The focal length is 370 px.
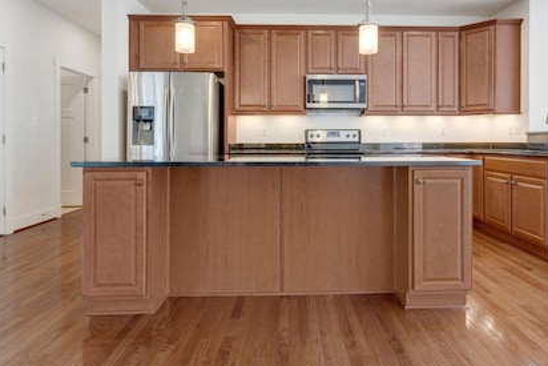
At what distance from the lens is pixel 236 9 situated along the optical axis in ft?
15.1

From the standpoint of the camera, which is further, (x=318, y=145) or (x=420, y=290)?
(x=318, y=145)

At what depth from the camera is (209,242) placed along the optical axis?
253 cm

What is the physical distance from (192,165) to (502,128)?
13.3ft

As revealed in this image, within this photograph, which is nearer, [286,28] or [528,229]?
[528,229]

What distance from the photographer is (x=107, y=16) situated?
13.0ft

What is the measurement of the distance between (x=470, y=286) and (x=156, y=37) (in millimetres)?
3845

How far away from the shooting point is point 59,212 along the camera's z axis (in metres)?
5.30

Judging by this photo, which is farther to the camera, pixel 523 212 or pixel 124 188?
pixel 523 212

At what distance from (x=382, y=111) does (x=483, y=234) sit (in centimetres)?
182

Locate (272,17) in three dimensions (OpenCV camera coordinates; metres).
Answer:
(-0.01, -2.16, 4.69)

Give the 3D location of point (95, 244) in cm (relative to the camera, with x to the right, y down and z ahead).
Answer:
(-100, 33, 227)

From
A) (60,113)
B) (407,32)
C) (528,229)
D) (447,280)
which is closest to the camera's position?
(447,280)

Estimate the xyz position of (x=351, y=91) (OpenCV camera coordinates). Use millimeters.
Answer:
(960, -1126, 4378)

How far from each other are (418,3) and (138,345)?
436cm

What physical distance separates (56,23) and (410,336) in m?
5.47

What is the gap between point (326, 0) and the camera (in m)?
4.16

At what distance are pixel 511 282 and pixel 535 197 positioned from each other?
98 cm

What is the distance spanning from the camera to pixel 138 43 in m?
4.15

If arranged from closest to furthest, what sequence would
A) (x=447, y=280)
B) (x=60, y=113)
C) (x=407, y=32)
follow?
(x=447, y=280)
(x=407, y=32)
(x=60, y=113)

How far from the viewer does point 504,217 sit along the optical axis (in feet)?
11.8

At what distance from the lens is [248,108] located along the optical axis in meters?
4.55

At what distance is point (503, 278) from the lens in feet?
8.94
